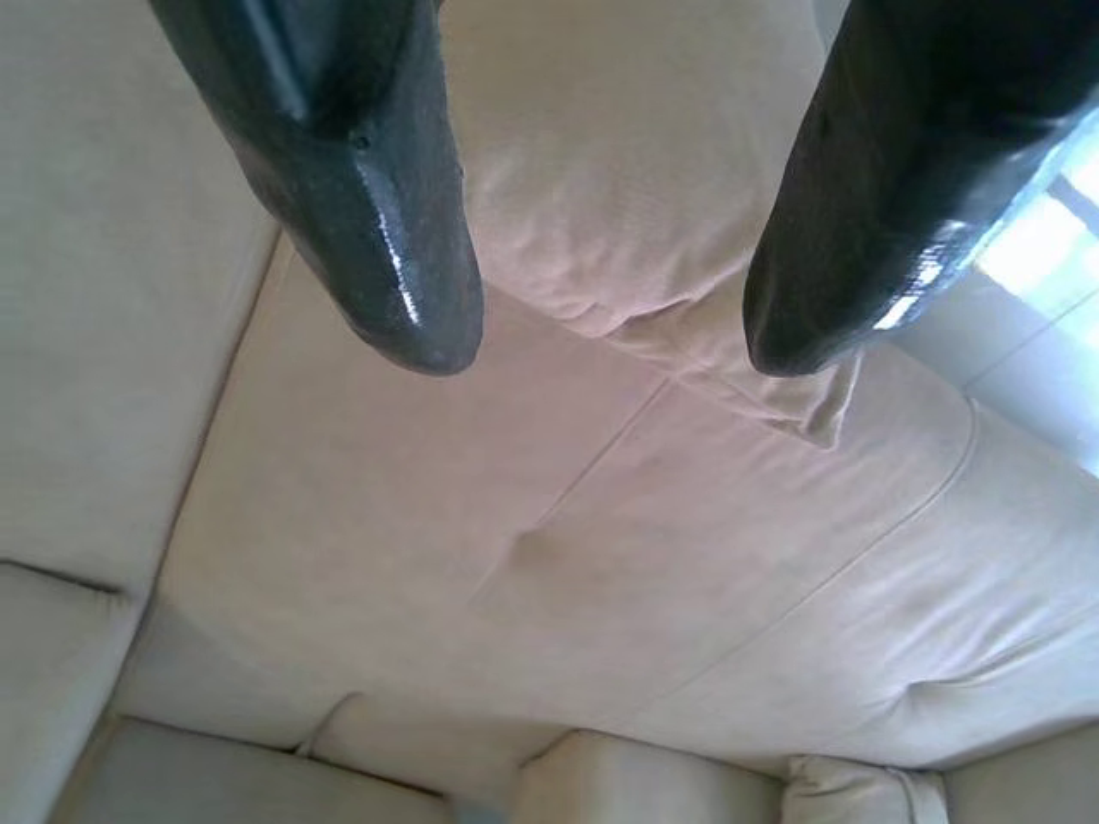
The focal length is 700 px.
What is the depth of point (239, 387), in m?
0.58
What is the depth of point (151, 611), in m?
0.85
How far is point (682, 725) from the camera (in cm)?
89.2
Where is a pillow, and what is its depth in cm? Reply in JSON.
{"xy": [830, 790], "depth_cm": 88.1}
